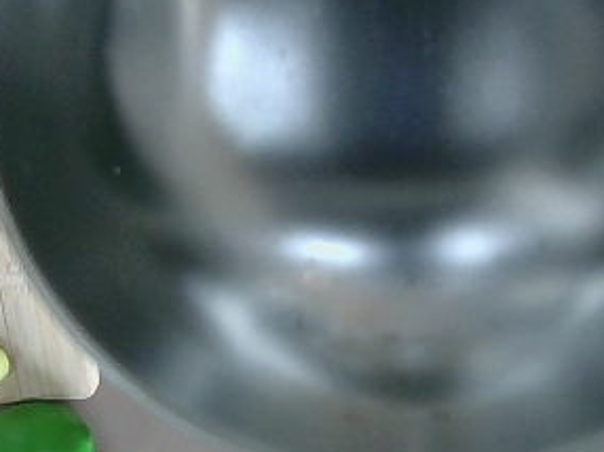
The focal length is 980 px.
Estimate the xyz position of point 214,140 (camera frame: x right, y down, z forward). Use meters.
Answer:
(-0.015, -0.015, 0.171)

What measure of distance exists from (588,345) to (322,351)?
4.6 centimetres

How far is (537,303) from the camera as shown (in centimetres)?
16.7

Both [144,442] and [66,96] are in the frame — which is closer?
[66,96]

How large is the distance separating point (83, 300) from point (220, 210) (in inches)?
1.14

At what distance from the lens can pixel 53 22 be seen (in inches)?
7.13

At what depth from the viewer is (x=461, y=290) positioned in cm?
16.5

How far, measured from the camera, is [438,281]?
16.5 centimetres

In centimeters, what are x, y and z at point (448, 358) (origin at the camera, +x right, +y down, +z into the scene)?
(2.5, 2.2, 16.3)

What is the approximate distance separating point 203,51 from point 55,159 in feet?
0.111

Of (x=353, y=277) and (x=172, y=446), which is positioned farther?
(x=172, y=446)

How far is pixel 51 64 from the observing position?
0.180m

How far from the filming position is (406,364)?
0.531 feet

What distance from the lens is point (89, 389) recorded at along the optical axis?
447 mm

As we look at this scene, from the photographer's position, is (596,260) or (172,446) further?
(172,446)

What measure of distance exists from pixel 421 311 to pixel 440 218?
16 millimetres

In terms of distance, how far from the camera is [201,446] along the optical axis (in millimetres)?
473

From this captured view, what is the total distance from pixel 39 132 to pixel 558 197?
3.70 inches

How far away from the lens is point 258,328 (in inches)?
6.55

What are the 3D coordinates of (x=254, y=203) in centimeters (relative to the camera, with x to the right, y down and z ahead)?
(-0.8, -0.4, 16.9)

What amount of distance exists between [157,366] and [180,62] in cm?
5.3
